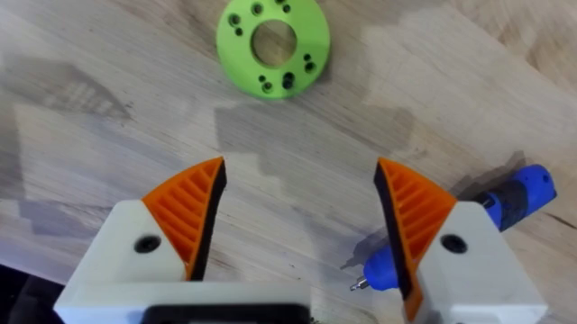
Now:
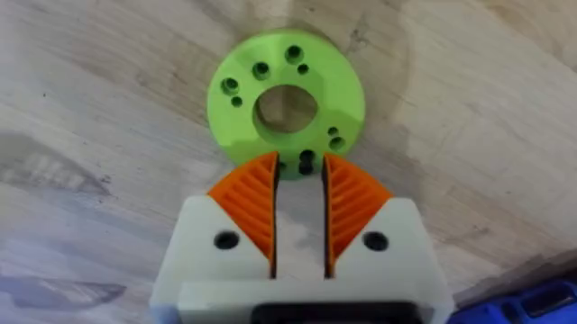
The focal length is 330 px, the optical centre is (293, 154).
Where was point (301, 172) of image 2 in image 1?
[285, 87]
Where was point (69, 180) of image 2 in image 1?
[100, 105]
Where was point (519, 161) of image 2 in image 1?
[443, 92]
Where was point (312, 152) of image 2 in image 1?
[292, 74]
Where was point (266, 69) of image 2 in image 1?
[260, 8]
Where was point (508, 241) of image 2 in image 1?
[443, 162]
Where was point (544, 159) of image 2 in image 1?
[461, 90]
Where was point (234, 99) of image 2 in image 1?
[237, 30]
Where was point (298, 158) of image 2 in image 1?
[282, 78]
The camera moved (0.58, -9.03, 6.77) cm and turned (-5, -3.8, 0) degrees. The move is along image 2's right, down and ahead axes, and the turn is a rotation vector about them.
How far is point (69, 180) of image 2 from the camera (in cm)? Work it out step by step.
Match in image 1: (100, 105)
Lens distortion: small
Corrected for the turn = (100, 105) rotated by (5, 3.8, 0) degrees = (125, 77)
Shift in y = 77 - 180 = -103 px
Pixels from centre = 77 - 154 = -77 px
Depth = (focal length * move down - pixels from centre * move ahead) / shift = (330 * (-9.03) - (-77) * 6.77) / (-103) = (-2979.9 - (-521.29)) / (-103) = -2458.61 / (-103) = 23.9 cm
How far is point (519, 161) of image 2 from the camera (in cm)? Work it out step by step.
Match in image 1: (443, 92)
Lens distortion: small
Corrected for the turn = (443, 92) rotated by (5, 3.8, 0) degrees = (474, 59)
Shift in y = 59 - 161 = -102 px
Pixels from centre = 59 - 154 = -95 px
Depth = (focal length * move down - pixels from centre * move ahead) / shift = (330 * (-9.03) - (-95) * 6.77) / (-102) = (-2979.9 - (-643.15)) / (-102) = -2336.75 / (-102) = 22.9 cm
